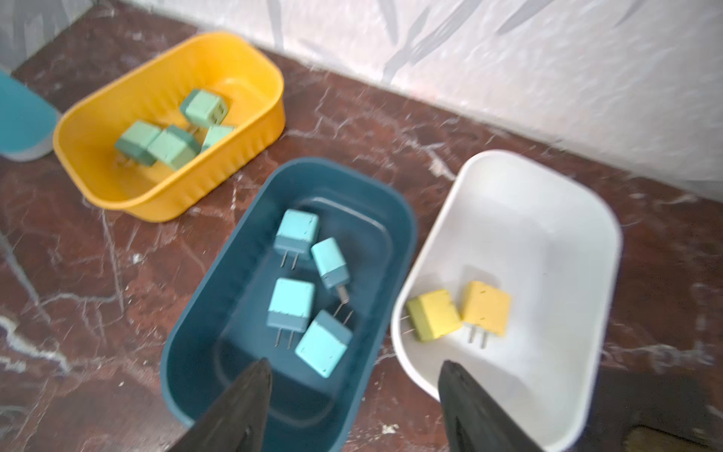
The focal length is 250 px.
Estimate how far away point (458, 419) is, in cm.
8.1
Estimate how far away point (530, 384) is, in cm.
24.9
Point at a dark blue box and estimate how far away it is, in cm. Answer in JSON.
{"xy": [187, 372], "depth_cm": 22.4}
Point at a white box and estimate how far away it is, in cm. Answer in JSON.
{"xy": [509, 176], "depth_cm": 29.7}
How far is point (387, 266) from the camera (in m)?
0.297
